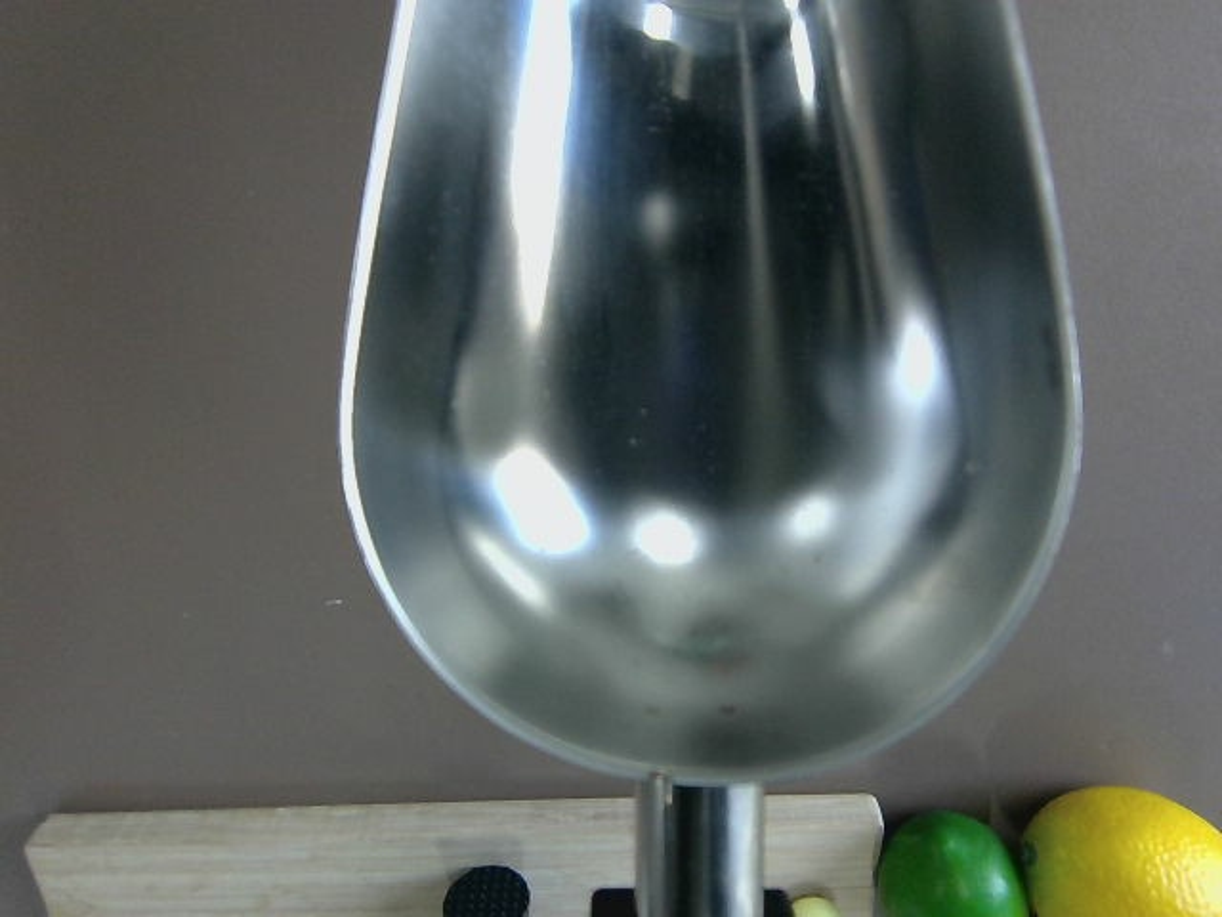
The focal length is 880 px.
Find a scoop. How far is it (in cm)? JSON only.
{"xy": [711, 419], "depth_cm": 15.0}
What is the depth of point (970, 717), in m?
0.33
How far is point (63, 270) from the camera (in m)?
0.27
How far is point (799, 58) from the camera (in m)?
0.15
